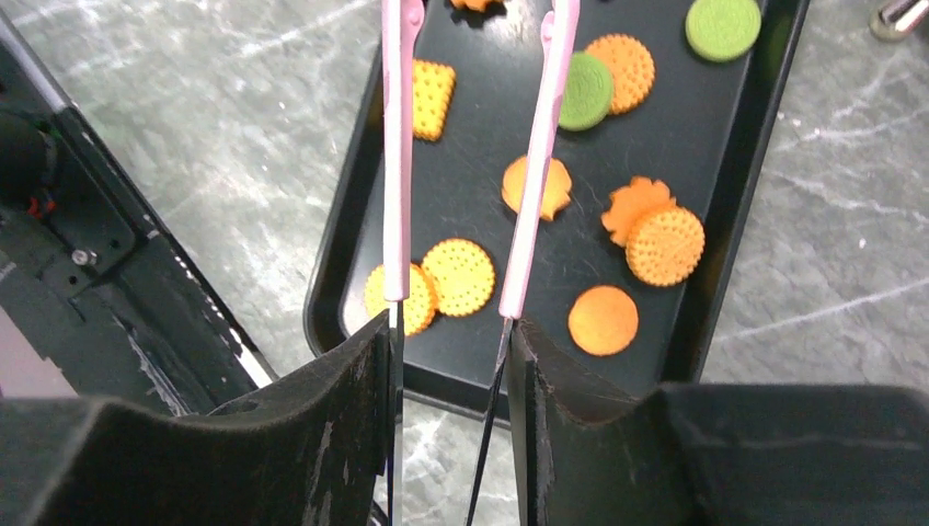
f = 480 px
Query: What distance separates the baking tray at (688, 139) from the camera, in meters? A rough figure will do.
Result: 0.30 meters
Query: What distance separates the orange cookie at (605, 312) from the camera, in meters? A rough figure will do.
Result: 0.30 meters
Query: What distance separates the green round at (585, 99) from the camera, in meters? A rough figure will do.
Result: 0.29 meters
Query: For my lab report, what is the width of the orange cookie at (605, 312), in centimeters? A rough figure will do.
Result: 4 centimeters
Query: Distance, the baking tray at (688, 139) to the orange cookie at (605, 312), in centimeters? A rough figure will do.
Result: 12 centimeters
